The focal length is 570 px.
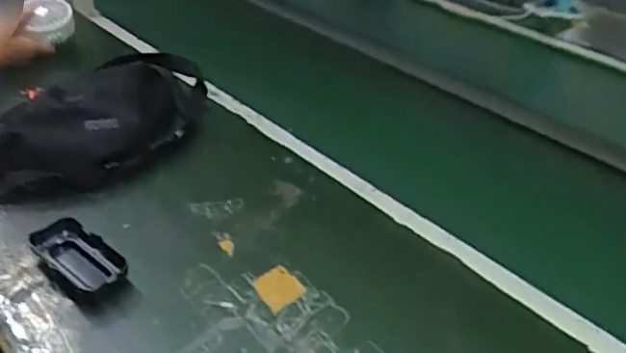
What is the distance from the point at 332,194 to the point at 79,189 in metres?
0.297

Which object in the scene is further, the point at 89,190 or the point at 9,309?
the point at 89,190

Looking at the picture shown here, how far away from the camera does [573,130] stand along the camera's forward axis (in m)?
1.161

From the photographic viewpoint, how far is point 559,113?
1.168 m

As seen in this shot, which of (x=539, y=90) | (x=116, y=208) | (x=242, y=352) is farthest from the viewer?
(x=539, y=90)

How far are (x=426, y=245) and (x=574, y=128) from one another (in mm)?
702

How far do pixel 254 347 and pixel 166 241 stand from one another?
17.3 cm

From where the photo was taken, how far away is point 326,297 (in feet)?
1.878

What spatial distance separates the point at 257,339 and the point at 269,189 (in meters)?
0.217

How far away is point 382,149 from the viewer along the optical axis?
1434 mm

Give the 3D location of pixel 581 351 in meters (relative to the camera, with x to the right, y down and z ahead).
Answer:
(0.254, 0.165, 0.535)

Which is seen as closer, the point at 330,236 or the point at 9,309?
the point at 9,309

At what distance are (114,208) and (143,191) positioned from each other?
0.046 meters

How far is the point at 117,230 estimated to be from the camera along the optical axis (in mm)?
626

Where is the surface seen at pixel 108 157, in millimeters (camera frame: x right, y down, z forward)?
(-245, -22, 678)

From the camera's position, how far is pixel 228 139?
0.767m

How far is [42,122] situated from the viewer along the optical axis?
653 millimetres

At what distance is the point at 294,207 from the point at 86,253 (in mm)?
239

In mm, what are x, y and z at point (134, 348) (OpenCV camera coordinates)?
(-160, 154, 508)

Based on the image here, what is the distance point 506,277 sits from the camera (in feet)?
1.988

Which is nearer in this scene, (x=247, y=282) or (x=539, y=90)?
(x=247, y=282)

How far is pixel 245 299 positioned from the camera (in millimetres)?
565

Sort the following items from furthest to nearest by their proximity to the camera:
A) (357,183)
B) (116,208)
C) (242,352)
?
(357,183) > (116,208) > (242,352)
